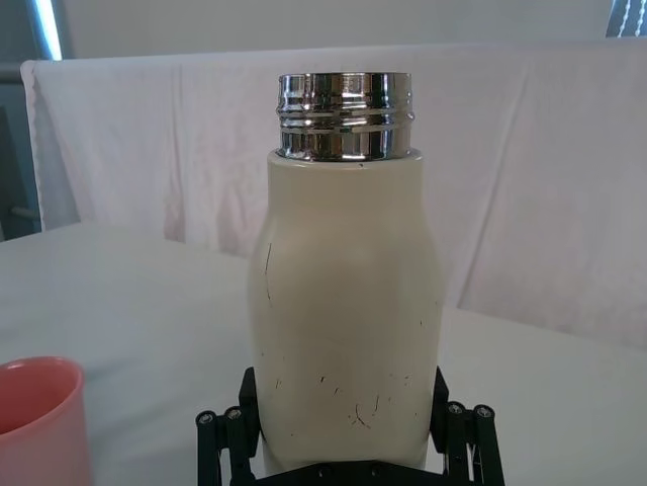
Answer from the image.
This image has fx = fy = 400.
depth of the spot at pixel (313, 365)
Answer in centimetres. Reply in plain English. -> Around 12.6 cm.
Depth reading at the spot at pixel (358, 193)? Answer in centimetres. Reply in plain English. -> That's 10.8 cm.
Along the viewing direction, how far away is the spot at pixel (89, 174)? Answer in centimetres. Reply in plain English. -> It's 83.4 cm away.
